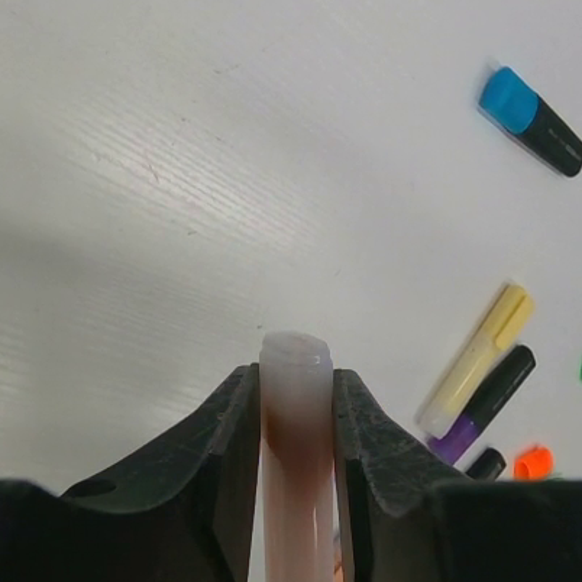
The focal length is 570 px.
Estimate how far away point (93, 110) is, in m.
0.221
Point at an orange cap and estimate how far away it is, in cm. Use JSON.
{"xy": [533, 464], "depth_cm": 46.2}
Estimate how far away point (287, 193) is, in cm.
27.8
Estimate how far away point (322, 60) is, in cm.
26.8
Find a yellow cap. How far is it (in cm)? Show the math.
Pixel: (513, 307)
Edge pixels: (492, 341), (525, 290)
Span in the image = √((525 − 492)² + (341 − 290)²) = 61 px
True span ≈ 4.2 cm
Depth = focal length × true span ÷ span in the image = 570 × 4.2 ÷ 61 = 39.2 cm
